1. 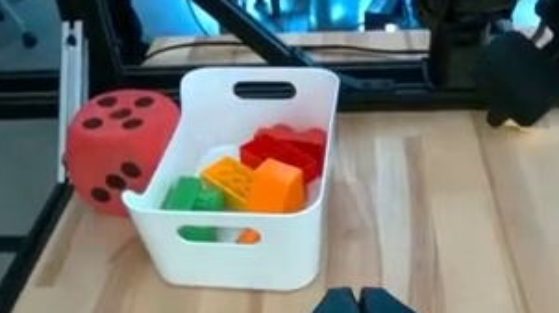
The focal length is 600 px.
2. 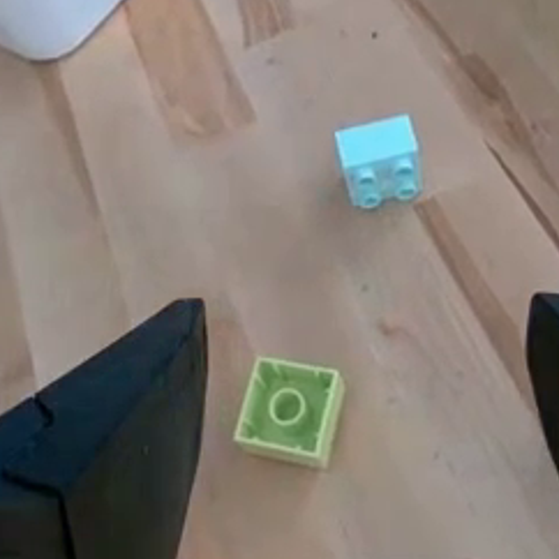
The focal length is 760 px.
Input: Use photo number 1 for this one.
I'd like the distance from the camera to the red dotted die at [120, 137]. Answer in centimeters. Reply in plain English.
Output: Maybe 46.4 cm.
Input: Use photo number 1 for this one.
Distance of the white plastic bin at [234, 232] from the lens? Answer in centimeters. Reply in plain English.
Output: Somewhere near 42.1 cm.
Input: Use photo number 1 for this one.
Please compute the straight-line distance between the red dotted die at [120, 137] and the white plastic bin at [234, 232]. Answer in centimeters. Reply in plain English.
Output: Close to 12.5 cm.
